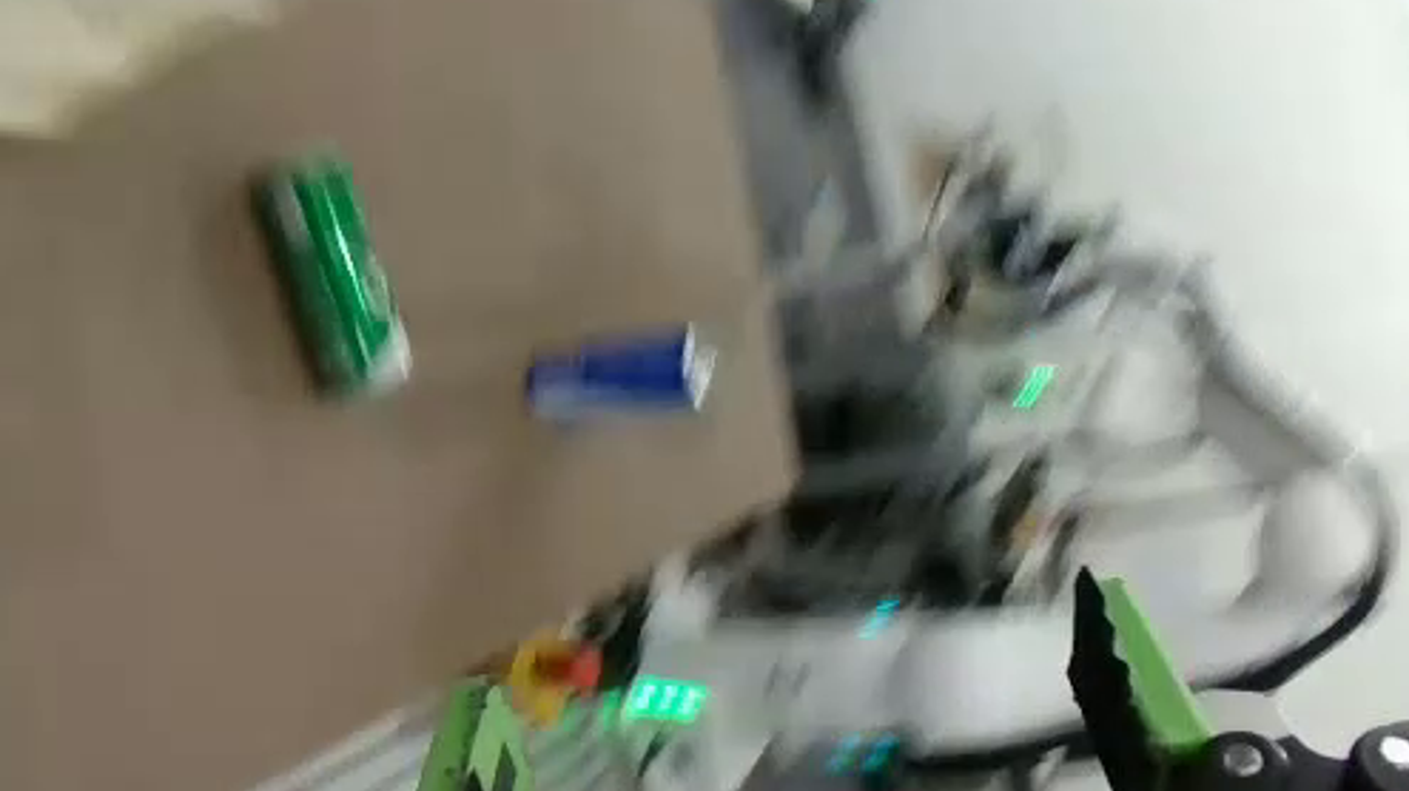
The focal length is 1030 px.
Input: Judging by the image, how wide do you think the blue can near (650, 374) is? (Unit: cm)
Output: 5.2
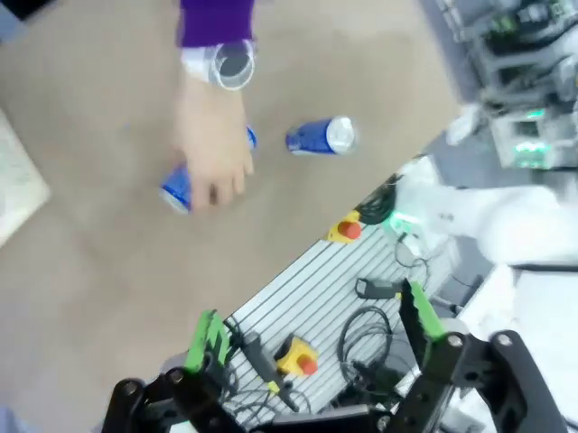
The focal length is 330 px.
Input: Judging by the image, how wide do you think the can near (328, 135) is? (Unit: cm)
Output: 4.7
